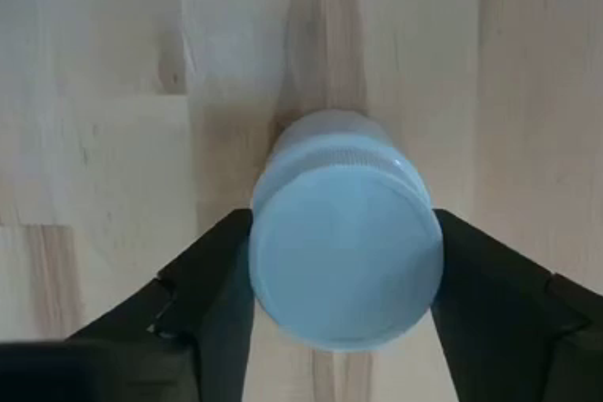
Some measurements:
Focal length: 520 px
### How far off is the small white pill bottle near (344,249) from the hand's fingertips, in centimeters?
1.7 cm

